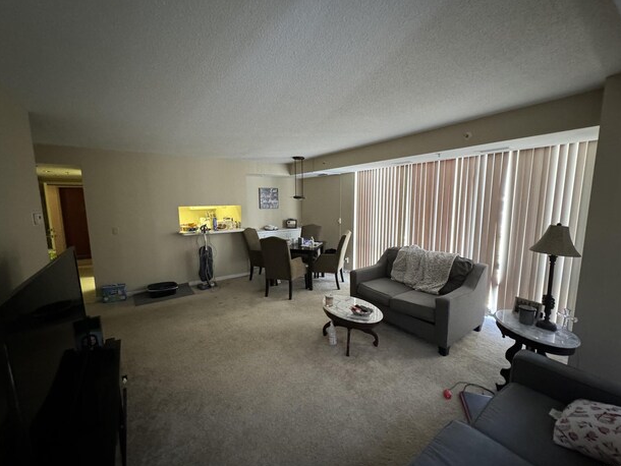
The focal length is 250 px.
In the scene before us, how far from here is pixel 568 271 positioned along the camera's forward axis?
2.67 meters

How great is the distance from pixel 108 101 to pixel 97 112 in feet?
1.27

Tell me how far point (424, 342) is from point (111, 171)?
5.02 m

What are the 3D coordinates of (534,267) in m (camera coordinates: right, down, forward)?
(2.53, 0.39, 2.91)

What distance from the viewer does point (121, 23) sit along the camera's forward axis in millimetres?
1164

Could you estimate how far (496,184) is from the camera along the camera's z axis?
320 centimetres

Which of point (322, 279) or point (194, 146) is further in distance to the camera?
point (322, 279)

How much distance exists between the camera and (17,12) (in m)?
1.07

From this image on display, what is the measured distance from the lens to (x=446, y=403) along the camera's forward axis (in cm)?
195

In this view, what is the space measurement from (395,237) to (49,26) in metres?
4.41

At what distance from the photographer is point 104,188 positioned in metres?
3.91

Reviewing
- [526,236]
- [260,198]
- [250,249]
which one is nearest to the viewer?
[526,236]

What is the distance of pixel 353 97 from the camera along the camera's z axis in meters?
2.11

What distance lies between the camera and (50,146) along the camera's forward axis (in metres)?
3.51

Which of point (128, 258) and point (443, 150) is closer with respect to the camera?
point (443, 150)

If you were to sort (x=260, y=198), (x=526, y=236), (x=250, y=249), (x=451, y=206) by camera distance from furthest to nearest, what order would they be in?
1. (x=260, y=198)
2. (x=250, y=249)
3. (x=451, y=206)
4. (x=526, y=236)

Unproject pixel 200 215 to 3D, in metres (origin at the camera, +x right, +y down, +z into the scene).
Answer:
(-2.30, -0.37, 5.22)

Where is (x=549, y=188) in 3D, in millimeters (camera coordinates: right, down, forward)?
(2579, -479, 2791)

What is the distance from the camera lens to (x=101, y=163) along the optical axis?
3856 millimetres

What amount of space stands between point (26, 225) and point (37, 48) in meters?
1.35

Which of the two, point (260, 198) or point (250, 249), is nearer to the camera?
point (250, 249)

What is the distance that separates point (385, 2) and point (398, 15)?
122 millimetres

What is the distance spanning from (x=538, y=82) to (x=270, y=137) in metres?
2.65
